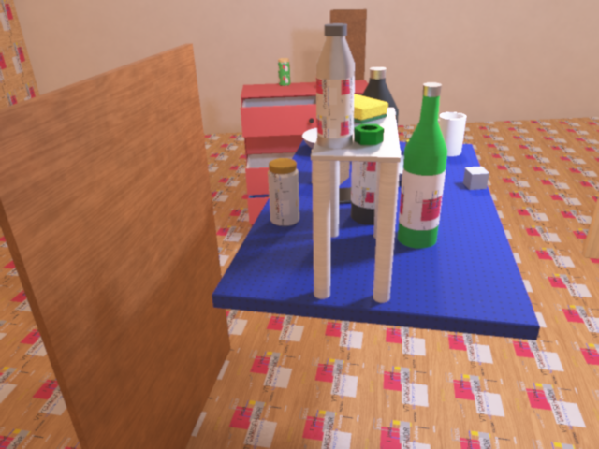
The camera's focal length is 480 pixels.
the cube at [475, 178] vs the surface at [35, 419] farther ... surface at [35, 419]
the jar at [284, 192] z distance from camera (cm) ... 97
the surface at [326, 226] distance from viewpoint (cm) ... 73
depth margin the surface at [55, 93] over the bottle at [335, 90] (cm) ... 25
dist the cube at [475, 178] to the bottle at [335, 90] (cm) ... 62
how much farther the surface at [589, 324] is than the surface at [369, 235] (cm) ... 116
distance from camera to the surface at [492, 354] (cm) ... 198
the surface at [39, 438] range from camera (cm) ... 168
